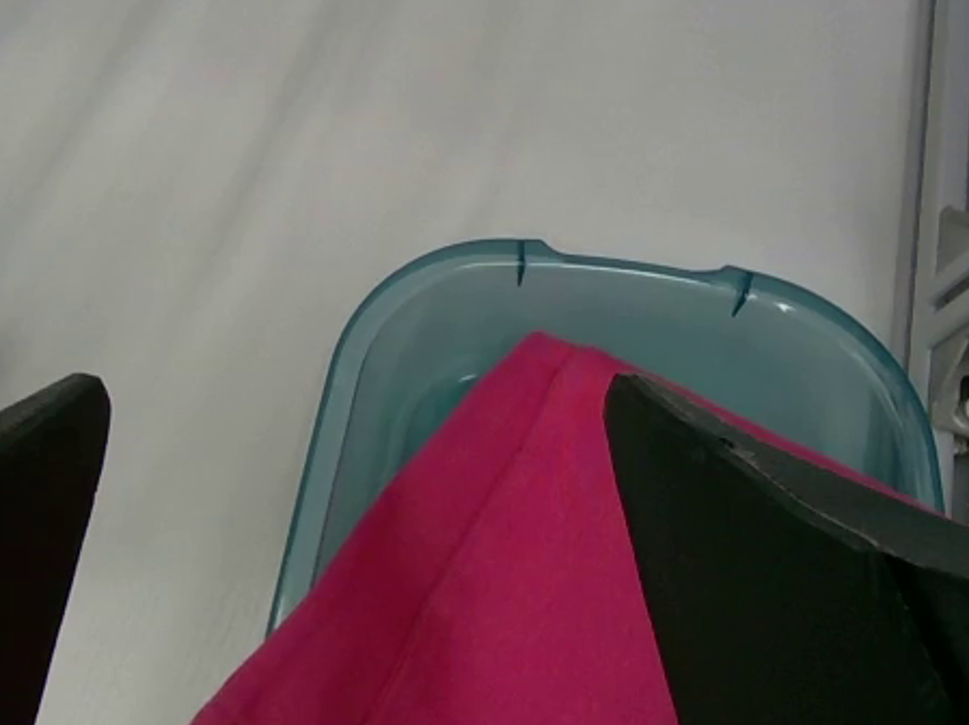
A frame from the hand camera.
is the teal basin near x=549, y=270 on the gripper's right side yes
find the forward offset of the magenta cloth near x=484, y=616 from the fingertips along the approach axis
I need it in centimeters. 3.7
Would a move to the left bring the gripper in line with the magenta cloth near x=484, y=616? no
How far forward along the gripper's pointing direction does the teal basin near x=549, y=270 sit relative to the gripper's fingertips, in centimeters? 16.8
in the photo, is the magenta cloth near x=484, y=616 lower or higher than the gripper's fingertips lower
